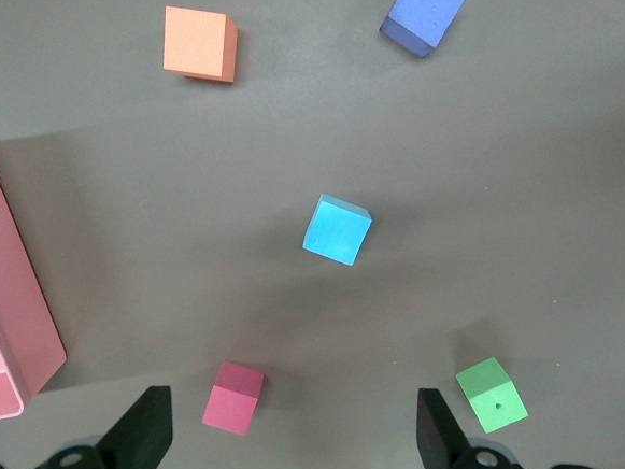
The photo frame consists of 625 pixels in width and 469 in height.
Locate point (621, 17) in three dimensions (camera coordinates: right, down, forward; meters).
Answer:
(0.351, -0.246, 0.465)

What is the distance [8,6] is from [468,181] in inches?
22.34

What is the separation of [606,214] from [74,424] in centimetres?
79.0

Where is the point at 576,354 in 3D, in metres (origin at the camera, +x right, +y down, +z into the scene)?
(0.369, 0.168, 0.568)

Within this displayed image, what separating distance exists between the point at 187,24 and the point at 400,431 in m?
0.591

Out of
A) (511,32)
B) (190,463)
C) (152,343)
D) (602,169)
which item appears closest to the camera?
(511,32)

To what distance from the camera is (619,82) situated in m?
0.481

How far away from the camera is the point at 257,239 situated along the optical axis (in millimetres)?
537

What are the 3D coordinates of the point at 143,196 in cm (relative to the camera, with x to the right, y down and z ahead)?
(-21.1, -4.8, 52.6)

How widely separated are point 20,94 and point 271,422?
1.753 feet

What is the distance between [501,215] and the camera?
52.2 cm

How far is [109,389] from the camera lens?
23.46 inches

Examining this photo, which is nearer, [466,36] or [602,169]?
[466,36]

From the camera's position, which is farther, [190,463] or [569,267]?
[190,463]

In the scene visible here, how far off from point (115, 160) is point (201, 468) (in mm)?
465

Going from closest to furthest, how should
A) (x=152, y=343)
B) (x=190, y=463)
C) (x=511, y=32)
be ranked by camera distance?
(x=511, y=32), (x=152, y=343), (x=190, y=463)

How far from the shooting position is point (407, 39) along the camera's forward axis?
447 millimetres

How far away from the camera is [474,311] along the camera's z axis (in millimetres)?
555

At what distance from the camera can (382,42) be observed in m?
0.477

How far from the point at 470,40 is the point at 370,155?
6.76 inches

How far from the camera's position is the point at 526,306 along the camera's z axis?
55.1cm

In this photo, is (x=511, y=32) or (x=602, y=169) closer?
(x=511, y=32)

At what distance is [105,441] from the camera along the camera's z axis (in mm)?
116
